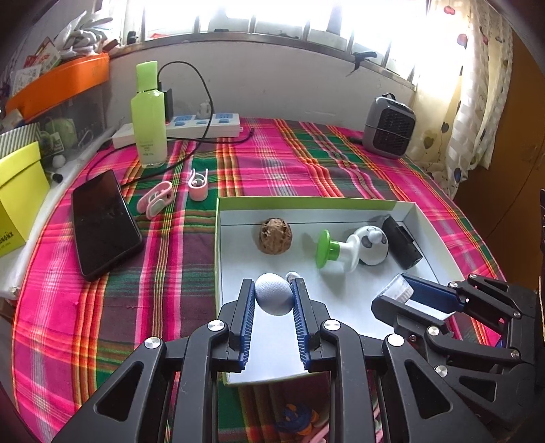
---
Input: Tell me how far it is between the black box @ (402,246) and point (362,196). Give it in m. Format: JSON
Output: {"result_m": 0.106}
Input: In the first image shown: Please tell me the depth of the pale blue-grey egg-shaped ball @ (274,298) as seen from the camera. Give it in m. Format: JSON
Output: {"result_m": 0.106}
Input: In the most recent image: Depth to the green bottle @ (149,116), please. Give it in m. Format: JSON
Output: {"result_m": 0.206}
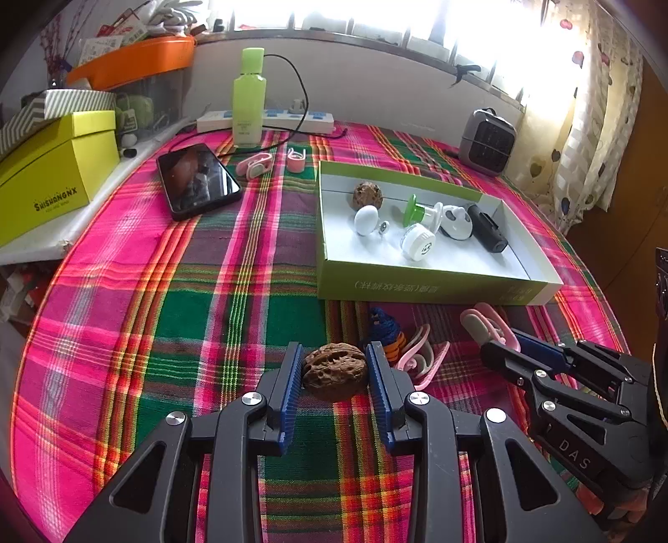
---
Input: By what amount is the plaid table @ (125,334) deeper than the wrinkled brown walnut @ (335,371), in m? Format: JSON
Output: {"result_m": 0.025}
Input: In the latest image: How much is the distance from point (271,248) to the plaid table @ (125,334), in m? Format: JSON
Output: {"result_m": 0.127}
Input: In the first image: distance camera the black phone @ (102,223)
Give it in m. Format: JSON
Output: {"result_m": 0.166}
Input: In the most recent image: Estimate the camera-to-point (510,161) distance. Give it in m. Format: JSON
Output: {"result_m": 0.614}
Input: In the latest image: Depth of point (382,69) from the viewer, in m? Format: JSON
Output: {"result_m": 0.454}
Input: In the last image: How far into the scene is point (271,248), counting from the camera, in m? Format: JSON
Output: {"result_m": 0.192}
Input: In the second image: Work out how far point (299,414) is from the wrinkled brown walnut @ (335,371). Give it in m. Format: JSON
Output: {"result_m": 0.042}
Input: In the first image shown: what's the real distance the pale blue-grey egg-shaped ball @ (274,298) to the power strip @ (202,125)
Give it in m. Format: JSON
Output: {"result_m": 0.330}
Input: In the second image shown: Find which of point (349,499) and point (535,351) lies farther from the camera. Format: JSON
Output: {"result": "point (535,351)"}
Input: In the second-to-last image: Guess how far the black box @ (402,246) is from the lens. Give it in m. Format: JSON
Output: {"result_m": 0.191}
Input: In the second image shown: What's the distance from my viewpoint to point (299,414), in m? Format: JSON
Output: {"result_m": 0.121}
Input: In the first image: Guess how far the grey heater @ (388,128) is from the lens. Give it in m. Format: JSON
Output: {"result_m": 0.350}
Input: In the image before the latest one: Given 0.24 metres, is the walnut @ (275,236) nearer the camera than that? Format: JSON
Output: {"result": true}
